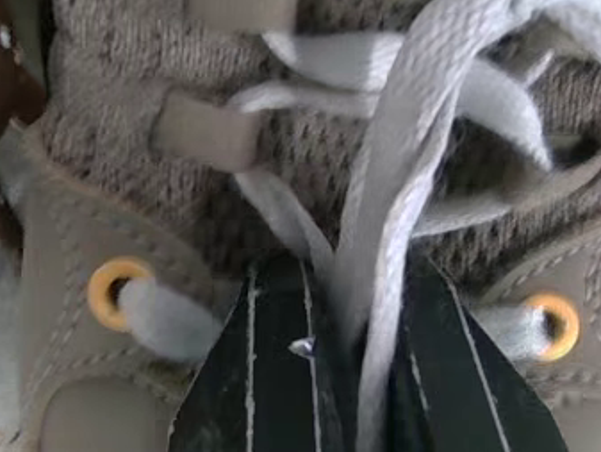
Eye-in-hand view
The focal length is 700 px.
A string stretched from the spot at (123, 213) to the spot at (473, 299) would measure five centimetres.
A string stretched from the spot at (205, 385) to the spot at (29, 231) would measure four centimetres.
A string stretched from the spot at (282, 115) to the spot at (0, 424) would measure eight centimetres.
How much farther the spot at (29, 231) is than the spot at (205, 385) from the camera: three centimetres.
